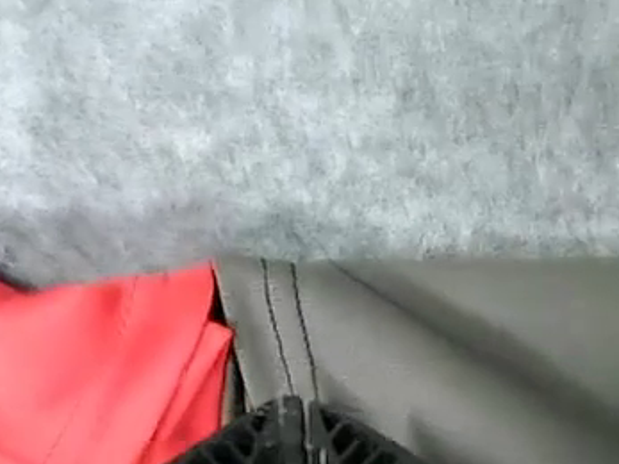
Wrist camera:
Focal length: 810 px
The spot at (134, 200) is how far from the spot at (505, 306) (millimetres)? 93 mm
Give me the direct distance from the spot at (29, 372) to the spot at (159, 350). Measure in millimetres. 27 mm
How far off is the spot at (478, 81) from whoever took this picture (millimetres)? 185 mm
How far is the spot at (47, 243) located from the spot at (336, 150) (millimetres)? 76 mm
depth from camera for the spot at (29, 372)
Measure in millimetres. 171 mm
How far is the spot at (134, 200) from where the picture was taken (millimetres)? 202 mm
